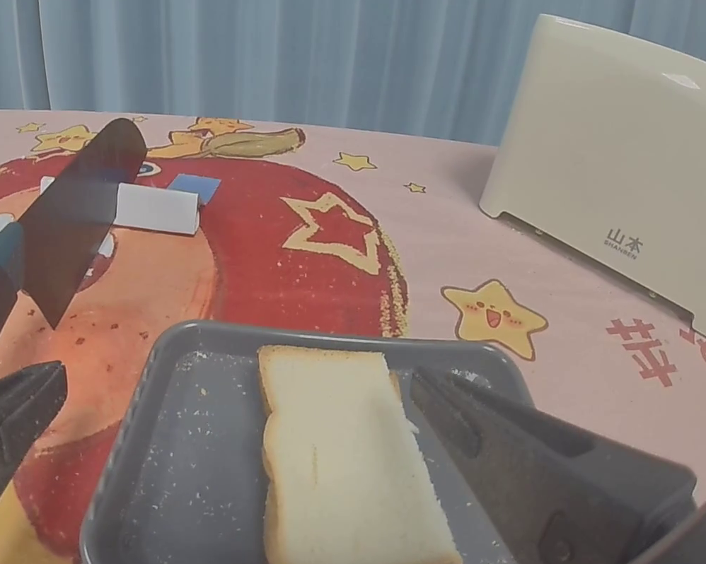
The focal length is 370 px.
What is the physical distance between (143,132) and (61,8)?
0.72 metres

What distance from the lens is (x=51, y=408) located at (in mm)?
76

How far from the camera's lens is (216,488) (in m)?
0.11

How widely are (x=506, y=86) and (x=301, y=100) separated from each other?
53.4 centimetres

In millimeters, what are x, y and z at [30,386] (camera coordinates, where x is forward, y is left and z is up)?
(66, 72, -30)

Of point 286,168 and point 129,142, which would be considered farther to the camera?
point 286,168

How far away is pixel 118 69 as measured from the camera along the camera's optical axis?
0.69 m

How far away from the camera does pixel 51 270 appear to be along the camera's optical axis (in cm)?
12.7

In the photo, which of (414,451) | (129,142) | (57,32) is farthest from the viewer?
(57,32)

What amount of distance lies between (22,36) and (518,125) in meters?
1.13

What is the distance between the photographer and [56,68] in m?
0.63

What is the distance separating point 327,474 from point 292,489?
1.1 cm

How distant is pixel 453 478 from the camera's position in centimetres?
13.8

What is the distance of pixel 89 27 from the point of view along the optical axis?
2.020ft

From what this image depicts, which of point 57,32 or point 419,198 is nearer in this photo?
point 419,198

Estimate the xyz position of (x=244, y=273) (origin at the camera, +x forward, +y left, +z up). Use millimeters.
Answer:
(199, 59, 4)

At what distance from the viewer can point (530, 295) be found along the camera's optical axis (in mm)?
234

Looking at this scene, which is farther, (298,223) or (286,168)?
(286,168)

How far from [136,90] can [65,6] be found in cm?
30.2

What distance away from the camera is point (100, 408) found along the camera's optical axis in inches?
4.80

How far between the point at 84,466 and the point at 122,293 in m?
0.09

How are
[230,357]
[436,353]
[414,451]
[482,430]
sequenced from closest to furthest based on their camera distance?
[482,430] → [414,451] → [230,357] → [436,353]

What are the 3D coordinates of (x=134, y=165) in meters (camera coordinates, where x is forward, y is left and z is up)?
(0.211, 0.146, 0.076)
